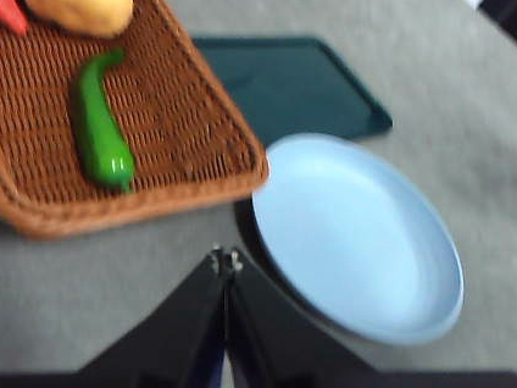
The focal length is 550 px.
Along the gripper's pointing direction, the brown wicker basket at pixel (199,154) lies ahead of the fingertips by 28.8 cm.
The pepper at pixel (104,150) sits 25.7 cm from the gripper's fingertips.
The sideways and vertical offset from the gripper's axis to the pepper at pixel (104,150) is 8.3 cm to the left and 5.7 cm down.
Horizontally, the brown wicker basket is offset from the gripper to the left.
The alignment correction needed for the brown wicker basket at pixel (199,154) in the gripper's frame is 2.1 cm to the left and 7.9 cm down.
